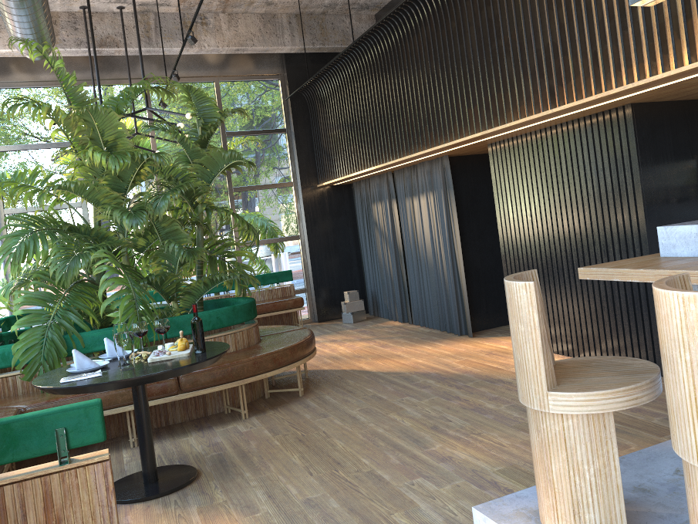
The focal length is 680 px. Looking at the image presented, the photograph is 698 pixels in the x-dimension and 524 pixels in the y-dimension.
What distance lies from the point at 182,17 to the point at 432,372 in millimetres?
5905

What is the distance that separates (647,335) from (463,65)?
9.16 ft

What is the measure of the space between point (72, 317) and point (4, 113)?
4.99 m

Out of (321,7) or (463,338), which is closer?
(463,338)

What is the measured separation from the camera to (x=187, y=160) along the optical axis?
6.59 m

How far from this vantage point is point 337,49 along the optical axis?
991 centimetres

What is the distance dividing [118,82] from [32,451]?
7.82 metres

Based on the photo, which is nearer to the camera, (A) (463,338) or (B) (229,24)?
(A) (463,338)

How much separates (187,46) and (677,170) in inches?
259

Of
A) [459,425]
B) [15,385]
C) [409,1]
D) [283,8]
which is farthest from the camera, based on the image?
[283,8]

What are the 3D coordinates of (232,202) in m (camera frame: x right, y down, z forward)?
(-1.68, -0.87, 10.14)

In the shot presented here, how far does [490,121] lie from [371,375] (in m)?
2.54

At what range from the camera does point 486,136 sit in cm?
591

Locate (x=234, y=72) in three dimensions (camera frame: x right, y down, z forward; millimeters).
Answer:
(-1670, -2772, 10088)

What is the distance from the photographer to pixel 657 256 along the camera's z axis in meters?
3.32

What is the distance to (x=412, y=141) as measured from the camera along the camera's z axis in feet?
23.4

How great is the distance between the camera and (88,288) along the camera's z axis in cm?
595

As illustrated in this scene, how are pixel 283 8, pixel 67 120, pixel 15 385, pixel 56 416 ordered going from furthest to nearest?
pixel 283 8, pixel 67 120, pixel 15 385, pixel 56 416

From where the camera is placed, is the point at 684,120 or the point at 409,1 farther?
the point at 409,1

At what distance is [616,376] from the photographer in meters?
2.51

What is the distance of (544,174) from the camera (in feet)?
19.3

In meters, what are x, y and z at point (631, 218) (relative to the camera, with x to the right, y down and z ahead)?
(2.13, -0.33, 4.99)

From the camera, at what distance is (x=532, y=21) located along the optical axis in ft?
16.1
